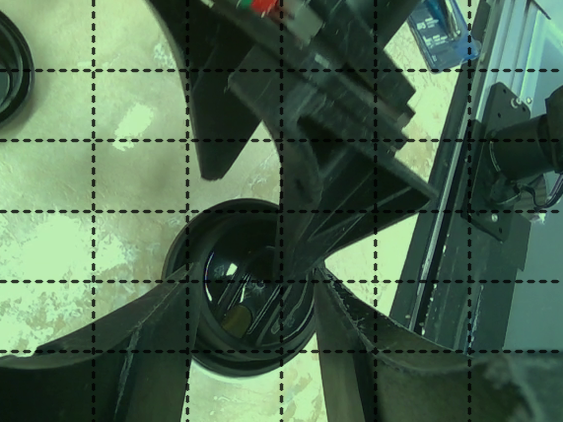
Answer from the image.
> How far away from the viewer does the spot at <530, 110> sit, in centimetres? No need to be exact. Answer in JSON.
{"answer_cm": 52}
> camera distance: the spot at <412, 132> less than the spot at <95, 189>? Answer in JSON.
{"answer": false}
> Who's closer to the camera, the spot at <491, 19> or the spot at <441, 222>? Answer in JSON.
{"answer": "spot at <441, 222>"}
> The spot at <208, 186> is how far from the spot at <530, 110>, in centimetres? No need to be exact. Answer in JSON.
{"answer_cm": 47}
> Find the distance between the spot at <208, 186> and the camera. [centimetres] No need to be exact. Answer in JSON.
{"answer_cm": 30}
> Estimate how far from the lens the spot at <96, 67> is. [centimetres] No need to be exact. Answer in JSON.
{"answer_cm": 27}
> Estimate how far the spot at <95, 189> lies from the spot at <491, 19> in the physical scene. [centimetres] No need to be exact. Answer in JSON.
{"answer_cm": 56}
